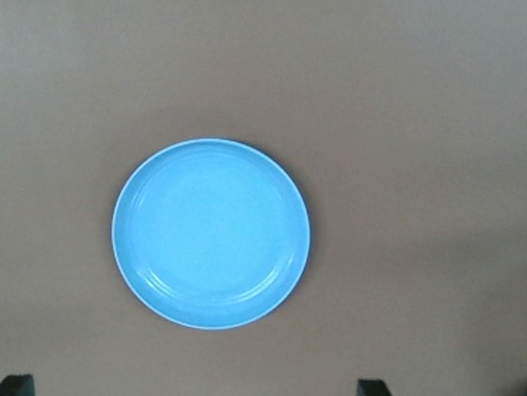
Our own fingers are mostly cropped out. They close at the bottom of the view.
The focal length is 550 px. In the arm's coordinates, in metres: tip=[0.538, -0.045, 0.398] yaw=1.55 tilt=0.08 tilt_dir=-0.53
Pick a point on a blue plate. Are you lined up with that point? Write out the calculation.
Blue plate: at (212, 236)
Spot straight below the gripper: (237, 180)
Gap right in the picture ≈ -0.026 m
Gap up in the picture ≈ -0.060 m
Picture right, in the arm's axes = (cos(yaw), sin(yaw)) = (cos(1.55), sin(1.55)) = (0.021, 1.000)
Picture up, in the arm's axes = (-sin(yaw), cos(yaw)) = (-1.000, 0.021)
Move = gap right × picture right + gap up × picture up = -0.026 × (0.021, 1.000) + (-0.060) × (-1.000, 0.021) = (0.059, -0.027) m
Target = tip + move = (0.538, -0.045) + (0.059, -0.027) = (0.597, -0.072) m
Distance to move = √(0.059² + (-0.027)²) = 0.065 m
Lined up (within 0.02 m)? 0.065 ≥ 0.02, so no
